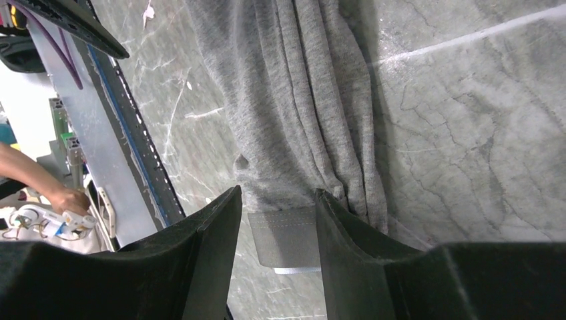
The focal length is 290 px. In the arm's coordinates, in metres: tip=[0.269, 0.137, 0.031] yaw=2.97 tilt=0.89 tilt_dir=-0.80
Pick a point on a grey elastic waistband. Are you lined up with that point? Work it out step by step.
Grey elastic waistband: pixel (284, 229)
Where the gripper would land, going straight down: (282, 192)
Error right in the image ≈ 0.003 m
Error up in the image ≈ -0.021 m
Image right, in the arm's axes = (cos(yaw), sin(yaw)) = (cos(2.97), sin(2.97)) = (-0.985, 0.171)
Image up, in the arm's axes = (-sin(yaw), cos(yaw)) = (-0.171, -0.985)
Move = error right × image right + error up × image up = 0.003 × (-0.985, 0.171) + (-0.021) × (-0.171, -0.985) = (0.001, 0.021) m
New position = tip + move = (0.269, 0.137) + (0.001, 0.021) = (0.270, 0.158) m
Length of the move = √(0.001² + 0.021²) = 0.021 m
Lined up (within 0.02 m)? 0.021 ≥ 0.02, so no
